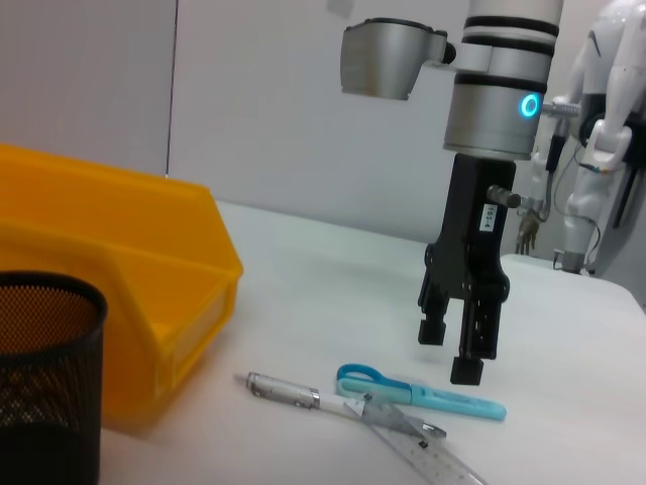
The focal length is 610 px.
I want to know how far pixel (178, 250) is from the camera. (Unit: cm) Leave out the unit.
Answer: 46.6
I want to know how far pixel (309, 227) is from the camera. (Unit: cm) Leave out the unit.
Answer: 76.8
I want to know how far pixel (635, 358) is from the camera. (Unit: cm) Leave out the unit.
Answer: 56.8
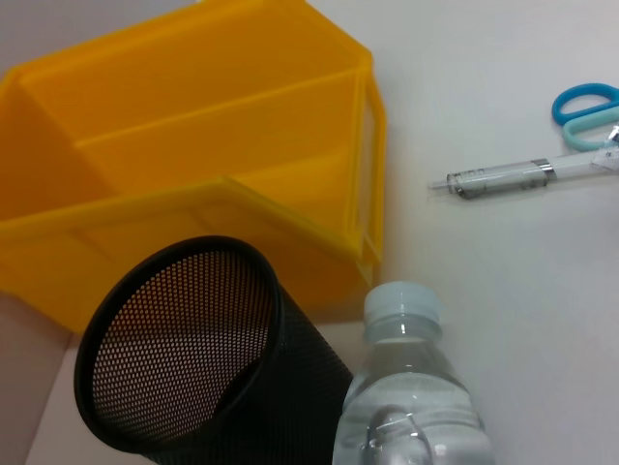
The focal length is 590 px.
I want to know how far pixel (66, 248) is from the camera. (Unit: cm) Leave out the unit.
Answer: 28.0
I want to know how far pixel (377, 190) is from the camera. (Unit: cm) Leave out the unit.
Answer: 31.0
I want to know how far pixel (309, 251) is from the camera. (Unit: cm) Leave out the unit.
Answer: 25.3
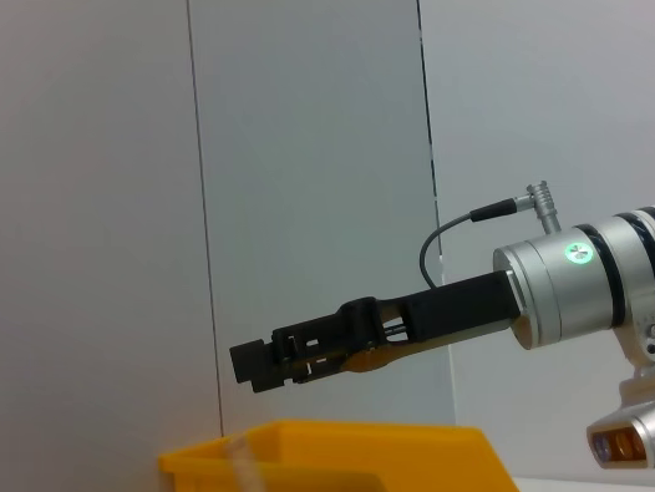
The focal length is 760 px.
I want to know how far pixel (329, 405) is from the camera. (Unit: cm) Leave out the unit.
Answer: 70.6
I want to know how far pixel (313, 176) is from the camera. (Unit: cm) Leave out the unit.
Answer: 72.8
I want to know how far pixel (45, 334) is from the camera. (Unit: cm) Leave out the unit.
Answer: 46.6
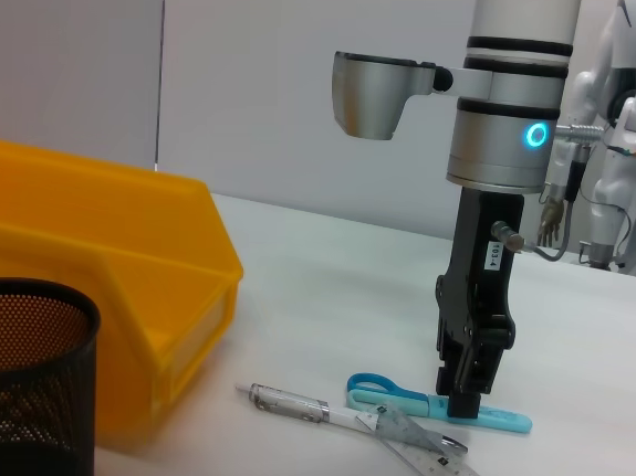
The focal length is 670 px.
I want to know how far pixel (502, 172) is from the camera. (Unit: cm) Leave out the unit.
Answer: 35.7
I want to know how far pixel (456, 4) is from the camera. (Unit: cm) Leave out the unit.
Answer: 71.7
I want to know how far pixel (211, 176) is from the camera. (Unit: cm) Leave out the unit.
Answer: 81.9
